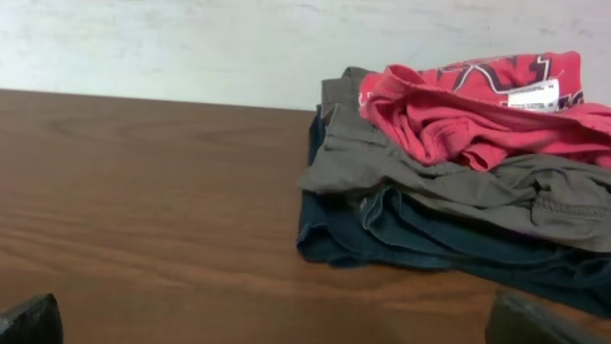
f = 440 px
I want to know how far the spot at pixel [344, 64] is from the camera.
~58.4 centimetres
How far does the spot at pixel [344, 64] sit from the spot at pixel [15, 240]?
~42.9 centimetres
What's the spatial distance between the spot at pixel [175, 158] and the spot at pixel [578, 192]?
~37.3 centimetres
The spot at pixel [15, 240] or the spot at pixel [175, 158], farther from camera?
the spot at pixel [175, 158]
